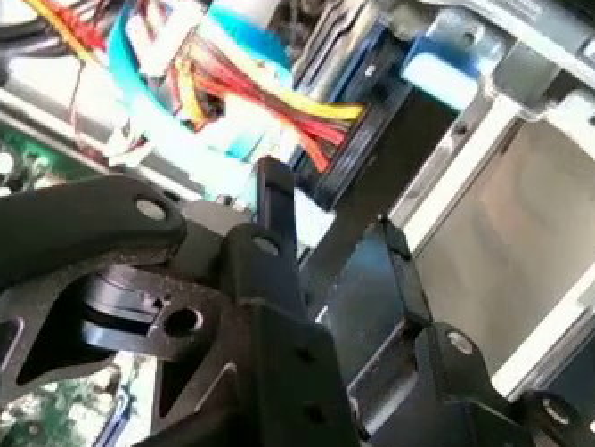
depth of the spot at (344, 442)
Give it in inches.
About 3.2 in.
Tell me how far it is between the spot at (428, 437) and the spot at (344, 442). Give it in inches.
Best guess: 1.2 in.
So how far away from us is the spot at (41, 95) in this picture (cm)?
Looks like 32.0 cm.
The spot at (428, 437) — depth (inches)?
Roughly 4.2 in from the viewpoint.
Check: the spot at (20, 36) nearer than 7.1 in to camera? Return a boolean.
False
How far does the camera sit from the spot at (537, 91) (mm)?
I'd estimate 169 mm.
